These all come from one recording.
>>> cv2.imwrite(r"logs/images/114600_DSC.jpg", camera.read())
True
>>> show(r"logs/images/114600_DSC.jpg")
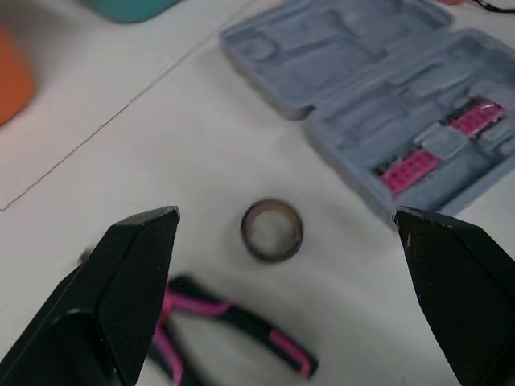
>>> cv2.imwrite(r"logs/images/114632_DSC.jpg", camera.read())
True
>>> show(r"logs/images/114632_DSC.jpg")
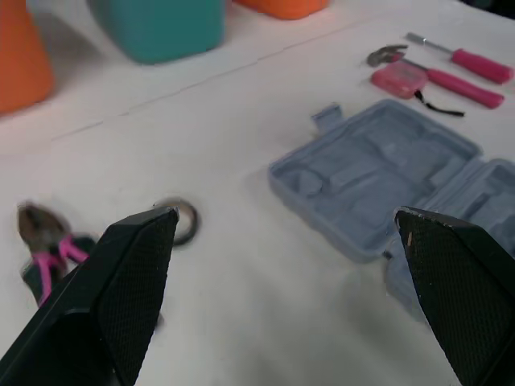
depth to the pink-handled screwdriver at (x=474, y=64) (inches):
17.8
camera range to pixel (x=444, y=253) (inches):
3.0
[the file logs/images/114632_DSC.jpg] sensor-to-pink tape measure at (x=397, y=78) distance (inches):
16.1
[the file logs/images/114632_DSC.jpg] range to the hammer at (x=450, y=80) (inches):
16.4
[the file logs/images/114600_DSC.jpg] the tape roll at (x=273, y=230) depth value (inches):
8.7
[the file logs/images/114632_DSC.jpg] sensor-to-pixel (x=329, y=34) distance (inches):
21.0
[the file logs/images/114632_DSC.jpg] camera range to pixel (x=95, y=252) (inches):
2.6
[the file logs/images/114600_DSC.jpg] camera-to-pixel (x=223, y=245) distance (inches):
8.6
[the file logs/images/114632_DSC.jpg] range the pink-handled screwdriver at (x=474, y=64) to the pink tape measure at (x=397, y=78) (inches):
5.7
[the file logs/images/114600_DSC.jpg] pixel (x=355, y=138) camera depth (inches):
9.5
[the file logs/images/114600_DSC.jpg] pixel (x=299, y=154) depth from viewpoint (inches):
10.0
